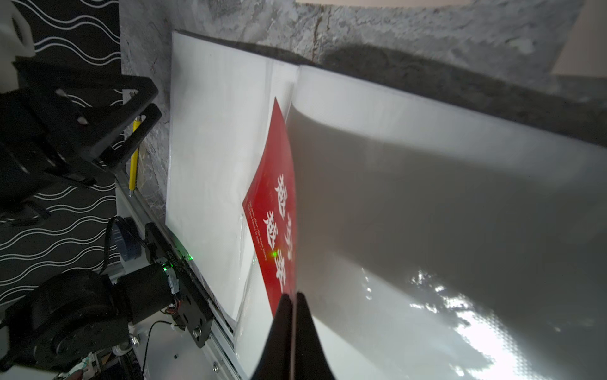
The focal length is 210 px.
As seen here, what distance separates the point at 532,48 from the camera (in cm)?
7.7

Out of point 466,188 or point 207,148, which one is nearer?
point 466,188

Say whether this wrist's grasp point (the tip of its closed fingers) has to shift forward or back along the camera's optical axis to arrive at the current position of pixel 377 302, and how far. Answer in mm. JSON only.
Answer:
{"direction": "forward", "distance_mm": 17}

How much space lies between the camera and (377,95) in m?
0.09

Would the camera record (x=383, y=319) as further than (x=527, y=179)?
Yes

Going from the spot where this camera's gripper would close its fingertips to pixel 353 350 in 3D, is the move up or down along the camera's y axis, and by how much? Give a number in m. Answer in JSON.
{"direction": "down", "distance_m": 0.041}

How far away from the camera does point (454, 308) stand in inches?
3.63

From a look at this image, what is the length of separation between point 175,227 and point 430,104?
0.32 m

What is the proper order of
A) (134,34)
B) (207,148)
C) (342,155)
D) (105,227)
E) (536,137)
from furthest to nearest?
1. (105,227)
2. (134,34)
3. (207,148)
4. (342,155)
5. (536,137)

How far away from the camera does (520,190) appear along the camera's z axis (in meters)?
0.07

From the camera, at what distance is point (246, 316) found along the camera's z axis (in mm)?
182

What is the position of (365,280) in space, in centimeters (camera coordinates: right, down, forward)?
(3.8, 4.7, 11.4)

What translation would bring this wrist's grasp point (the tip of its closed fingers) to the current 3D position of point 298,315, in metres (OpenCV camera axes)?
(0.001, -0.006, -0.017)

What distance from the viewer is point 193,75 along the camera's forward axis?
0.20 m

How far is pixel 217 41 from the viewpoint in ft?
0.61

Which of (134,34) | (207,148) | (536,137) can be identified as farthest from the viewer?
(134,34)

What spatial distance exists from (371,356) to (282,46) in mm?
188

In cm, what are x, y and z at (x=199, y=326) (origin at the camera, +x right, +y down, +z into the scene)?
(-12.7, 17.6, 28.4)

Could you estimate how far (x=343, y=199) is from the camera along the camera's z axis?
0.367ft

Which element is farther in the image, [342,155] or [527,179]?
[342,155]

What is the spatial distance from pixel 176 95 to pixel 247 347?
0.25 m

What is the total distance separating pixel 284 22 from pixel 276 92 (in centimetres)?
4.5

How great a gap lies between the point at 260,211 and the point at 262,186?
0.049 feet

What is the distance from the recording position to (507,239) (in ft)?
0.26

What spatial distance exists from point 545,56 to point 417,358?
0.13 m

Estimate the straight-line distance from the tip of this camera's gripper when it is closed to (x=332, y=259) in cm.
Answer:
3.7

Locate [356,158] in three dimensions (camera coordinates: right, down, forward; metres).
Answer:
(0.030, -0.013, 0.102)
